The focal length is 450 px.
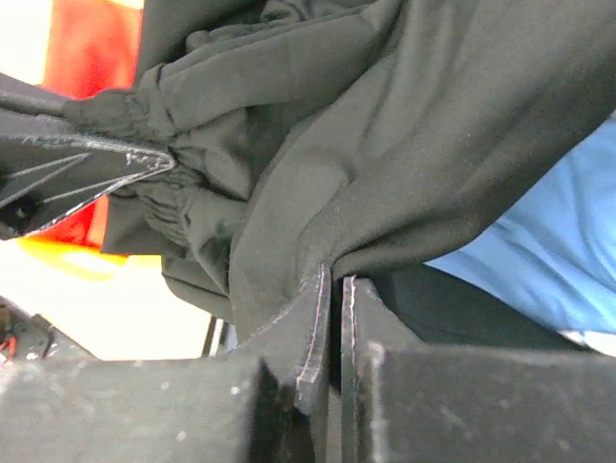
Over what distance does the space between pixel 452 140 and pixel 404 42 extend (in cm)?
5.9

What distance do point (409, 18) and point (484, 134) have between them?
67mm

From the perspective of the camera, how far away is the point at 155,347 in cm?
58.2

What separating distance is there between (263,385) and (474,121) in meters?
0.108

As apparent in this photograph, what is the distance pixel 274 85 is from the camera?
0.181m

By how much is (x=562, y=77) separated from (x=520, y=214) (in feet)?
0.845

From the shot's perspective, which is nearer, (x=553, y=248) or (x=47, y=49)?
(x=553, y=248)

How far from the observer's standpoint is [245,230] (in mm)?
193

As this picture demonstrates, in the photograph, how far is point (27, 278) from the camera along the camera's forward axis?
2.259 feet

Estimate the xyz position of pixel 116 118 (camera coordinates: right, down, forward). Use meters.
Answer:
(-0.082, -0.048, 0.197)

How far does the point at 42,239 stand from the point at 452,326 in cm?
46.0

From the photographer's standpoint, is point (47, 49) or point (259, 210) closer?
point (259, 210)

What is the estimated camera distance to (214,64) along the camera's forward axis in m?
0.178

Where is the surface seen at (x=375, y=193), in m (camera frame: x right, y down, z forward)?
(0.020, -0.011, 0.133)

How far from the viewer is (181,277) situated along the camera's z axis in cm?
29.1

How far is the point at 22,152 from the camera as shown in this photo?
0.632ft

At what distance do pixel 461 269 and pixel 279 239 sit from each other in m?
0.243

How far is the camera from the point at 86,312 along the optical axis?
0.635 metres

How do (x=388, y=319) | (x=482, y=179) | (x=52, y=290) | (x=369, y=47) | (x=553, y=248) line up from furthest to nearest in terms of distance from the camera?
(x=52, y=290), (x=553, y=248), (x=369, y=47), (x=482, y=179), (x=388, y=319)

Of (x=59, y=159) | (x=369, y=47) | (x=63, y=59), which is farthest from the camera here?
(x=63, y=59)

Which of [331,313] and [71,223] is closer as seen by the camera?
[331,313]

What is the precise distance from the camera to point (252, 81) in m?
0.180

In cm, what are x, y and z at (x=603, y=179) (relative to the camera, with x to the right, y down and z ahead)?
(23.0, -4.0, 33.4)
